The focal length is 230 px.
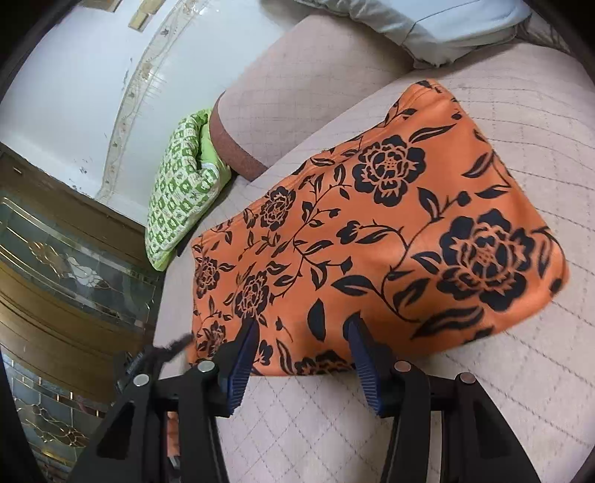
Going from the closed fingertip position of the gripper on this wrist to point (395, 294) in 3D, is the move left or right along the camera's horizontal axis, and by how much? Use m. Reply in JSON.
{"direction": "right", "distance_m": 0.061}

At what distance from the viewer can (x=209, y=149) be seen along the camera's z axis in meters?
0.53

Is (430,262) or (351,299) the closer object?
(430,262)

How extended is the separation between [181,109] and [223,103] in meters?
0.34

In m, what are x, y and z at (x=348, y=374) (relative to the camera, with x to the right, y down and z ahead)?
(0.039, 0.094, 0.170)

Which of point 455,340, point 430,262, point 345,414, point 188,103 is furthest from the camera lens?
point 188,103

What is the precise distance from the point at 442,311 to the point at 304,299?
106mm

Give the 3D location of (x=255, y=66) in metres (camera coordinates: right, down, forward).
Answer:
(-0.098, -0.413, 0.350)

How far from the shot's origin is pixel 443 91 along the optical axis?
140 mm

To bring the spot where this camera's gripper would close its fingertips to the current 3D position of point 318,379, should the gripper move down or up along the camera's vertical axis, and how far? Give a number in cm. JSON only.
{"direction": "down", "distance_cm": 7.1}

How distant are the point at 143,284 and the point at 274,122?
104.7 cm

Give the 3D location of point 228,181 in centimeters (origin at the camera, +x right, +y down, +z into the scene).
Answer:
(-20.1, -21.7, 58.8)

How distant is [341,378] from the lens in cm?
17.3

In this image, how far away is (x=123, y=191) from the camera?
913 mm

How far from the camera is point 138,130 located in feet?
2.10

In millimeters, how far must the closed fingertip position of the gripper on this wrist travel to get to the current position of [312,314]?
44

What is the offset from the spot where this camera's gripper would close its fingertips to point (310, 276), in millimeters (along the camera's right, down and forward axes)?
(6, -23, 60)

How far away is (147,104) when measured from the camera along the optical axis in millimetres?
553

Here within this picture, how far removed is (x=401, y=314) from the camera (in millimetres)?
136

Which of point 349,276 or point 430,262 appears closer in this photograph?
point 430,262

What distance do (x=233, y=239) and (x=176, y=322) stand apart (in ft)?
0.99

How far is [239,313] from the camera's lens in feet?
0.85

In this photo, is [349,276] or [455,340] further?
[349,276]

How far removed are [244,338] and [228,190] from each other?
55.6 cm

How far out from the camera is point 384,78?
0.29m

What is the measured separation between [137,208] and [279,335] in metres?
1.26

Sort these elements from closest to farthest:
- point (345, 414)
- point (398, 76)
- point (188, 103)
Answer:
1. point (345, 414)
2. point (398, 76)
3. point (188, 103)
